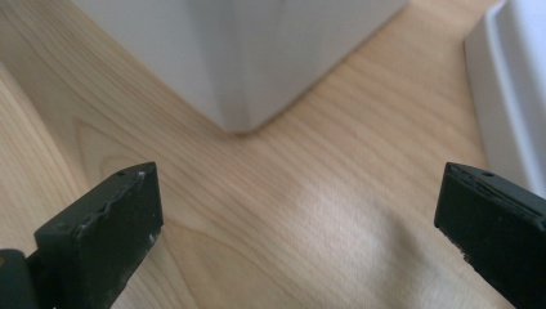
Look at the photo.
The spot at pixel <32, 97> to the spot at pixel <147, 80>, how far? [inches] Digits only.
2.4
From this vantage point, how far off is the spot at pixel <423, 225>? [inches] Digits only.
4.3
Calculate the distance from the spot at pixel <439, 209> to the spot at pixel <280, 89>. [inches] Digits only.
2.8
How far does the camera sit from the spot at pixel <147, 80>? [inches] Digits only.
6.0
